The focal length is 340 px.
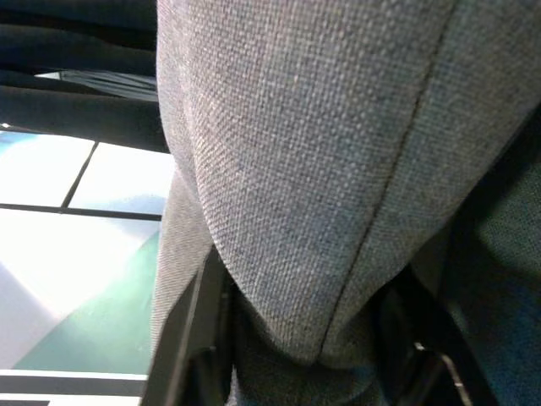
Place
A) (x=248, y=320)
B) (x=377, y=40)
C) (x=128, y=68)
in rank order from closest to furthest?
(x=377, y=40), (x=248, y=320), (x=128, y=68)

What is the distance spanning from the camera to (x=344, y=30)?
49 mm

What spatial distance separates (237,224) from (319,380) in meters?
0.037

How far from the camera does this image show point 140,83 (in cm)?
44.8

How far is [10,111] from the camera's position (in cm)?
44.0

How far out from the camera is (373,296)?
0.231 ft

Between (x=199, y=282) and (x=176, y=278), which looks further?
(x=176, y=278)

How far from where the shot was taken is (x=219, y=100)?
59 mm

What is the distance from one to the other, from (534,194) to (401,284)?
0.121 ft

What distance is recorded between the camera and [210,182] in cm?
6.4

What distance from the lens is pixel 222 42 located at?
0.057 meters

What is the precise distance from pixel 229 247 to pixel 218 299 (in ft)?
0.033

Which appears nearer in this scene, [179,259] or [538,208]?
[538,208]

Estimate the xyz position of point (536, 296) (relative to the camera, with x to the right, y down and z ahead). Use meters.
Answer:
(0.061, 0.022, 0.078)

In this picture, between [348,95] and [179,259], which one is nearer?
[348,95]

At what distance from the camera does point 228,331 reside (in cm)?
6.5

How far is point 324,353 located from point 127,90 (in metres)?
0.464

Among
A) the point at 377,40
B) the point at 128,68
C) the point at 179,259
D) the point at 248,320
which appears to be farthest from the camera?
the point at 128,68

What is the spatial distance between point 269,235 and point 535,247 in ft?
0.204

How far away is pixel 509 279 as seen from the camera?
0.082 metres

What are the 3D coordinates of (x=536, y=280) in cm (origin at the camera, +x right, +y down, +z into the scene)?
(6.0, 1.8, 7.7)

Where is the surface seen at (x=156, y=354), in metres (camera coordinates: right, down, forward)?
(-0.021, 0.028, 0.062)

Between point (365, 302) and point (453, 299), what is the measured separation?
48mm
